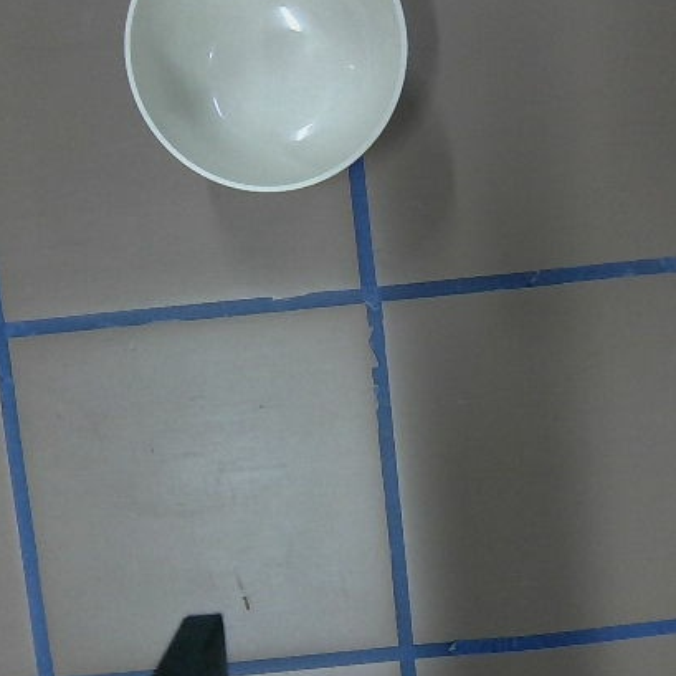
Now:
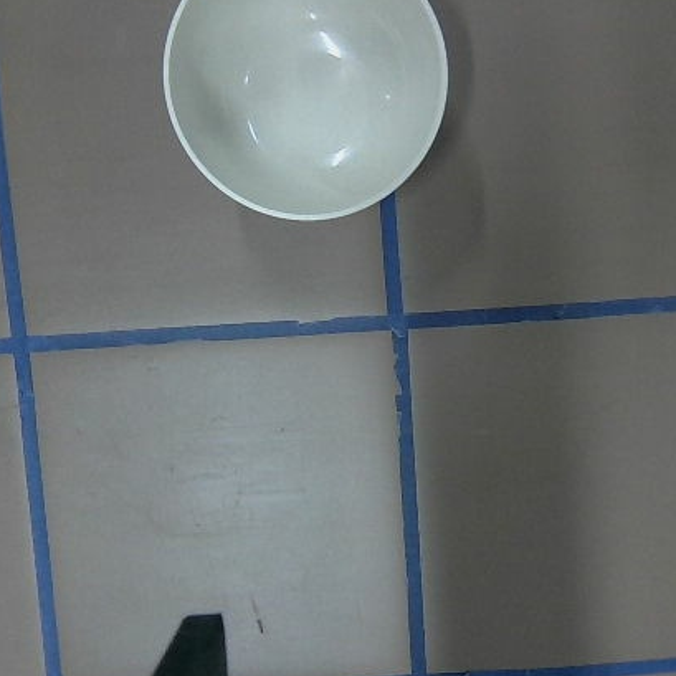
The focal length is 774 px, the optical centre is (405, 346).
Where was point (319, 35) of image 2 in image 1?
[280, 10]
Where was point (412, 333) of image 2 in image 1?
[386, 305]
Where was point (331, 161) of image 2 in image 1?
[297, 134]
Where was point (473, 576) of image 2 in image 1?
[457, 546]
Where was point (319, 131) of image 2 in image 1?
[286, 106]
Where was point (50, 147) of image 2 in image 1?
[19, 133]
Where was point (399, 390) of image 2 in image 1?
[375, 363]
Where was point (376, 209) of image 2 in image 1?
[345, 183]
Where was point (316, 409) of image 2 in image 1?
[294, 384]
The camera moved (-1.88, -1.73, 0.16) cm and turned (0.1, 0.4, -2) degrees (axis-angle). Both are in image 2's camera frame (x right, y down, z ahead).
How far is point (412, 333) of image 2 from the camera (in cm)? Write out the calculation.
In image 1: (386, 305)
Lens distortion: small
Without the rotation = (386, 305) rotated by (-0.1, -0.4, 2) degrees = (382, 306)
Shift in x = 382 − 412 = -30 px
Pixels from centre = 382 − 405 = -23 px
Depth = (focal length × move right − pixels from centre × move ahead) / shift = (774 × (-1.88) − (-23) × 0.16) / (-30) = (-1455.12 − (-3.68)) / (-30) = -1451.44 / (-30) = 48.4 cm
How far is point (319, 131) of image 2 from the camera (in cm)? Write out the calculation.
In image 1: (286, 106)
Lens distortion: small
Without the rotation = (286, 106) rotated by (-0.1, -0.4, 2) degrees = (289, 103)
Shift in x = 289 − 319 = -30 px
Pixels from centre = 289 − 405 = -116 px
Depth = (focal length × move right − pixels from centre × move ahead) / shift = (774 × (-1.88) − (-116) × 0.16) / (-30) = (-1455.12 − (-18.56)) / (-30) = -1436.56 / (-30) = 47.9 cm
